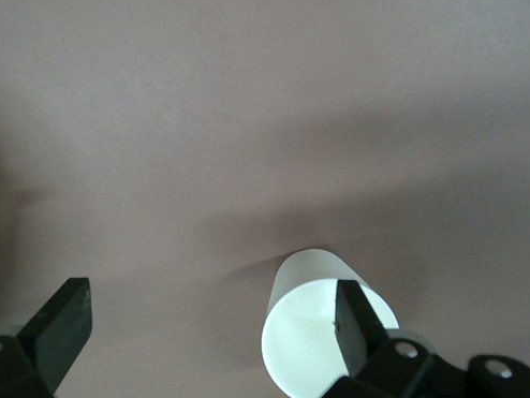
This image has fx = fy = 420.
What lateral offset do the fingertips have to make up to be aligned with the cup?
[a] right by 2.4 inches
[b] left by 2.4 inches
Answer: a
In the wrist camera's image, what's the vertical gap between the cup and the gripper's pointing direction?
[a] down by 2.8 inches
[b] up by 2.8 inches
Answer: a
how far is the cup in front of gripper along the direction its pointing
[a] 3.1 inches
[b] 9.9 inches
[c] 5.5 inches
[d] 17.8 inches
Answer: c
